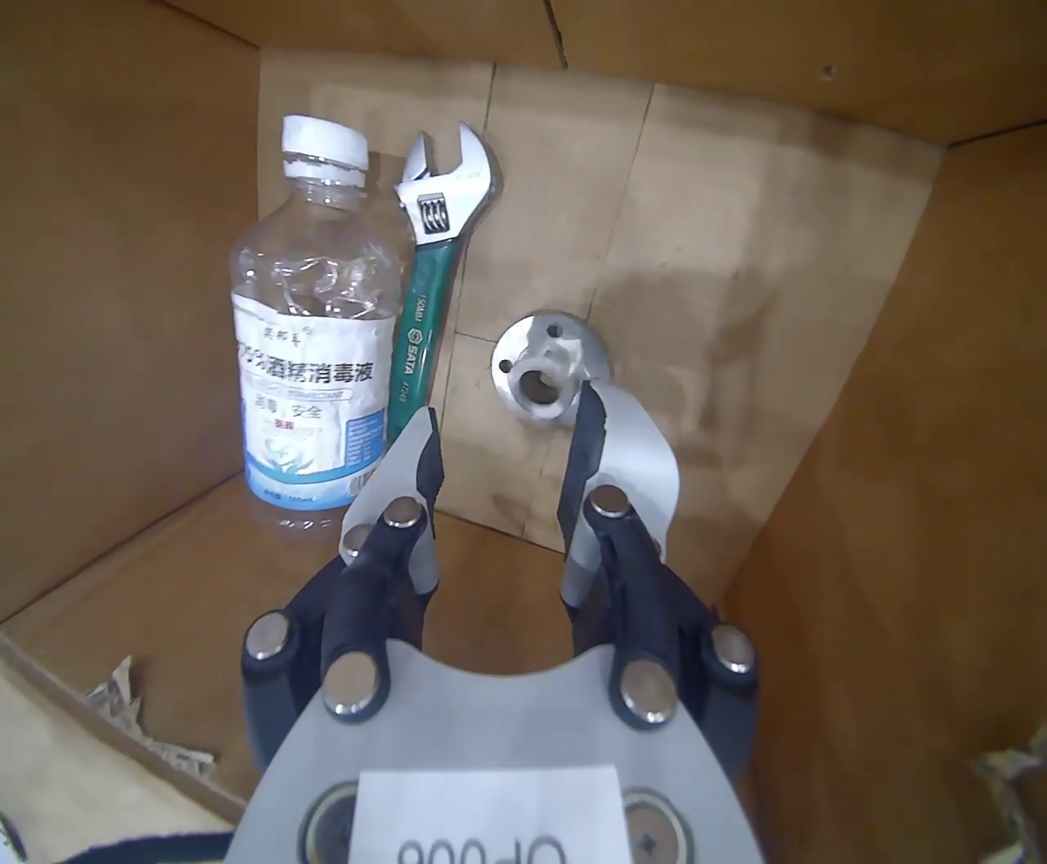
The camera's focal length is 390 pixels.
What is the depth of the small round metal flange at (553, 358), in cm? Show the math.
Real size ≈ 5.4 cm
Edge pixels: (512, 411), (583, 321)
Apparent size = √((583 - 512)² + (411 - 321)²) = 115 px
Depth = focal length × real size / apparent size = 390 × 5.4 / 115 = 18.3 cm
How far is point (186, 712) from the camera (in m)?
0.13
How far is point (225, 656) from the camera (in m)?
0.15
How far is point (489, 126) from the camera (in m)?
0.16
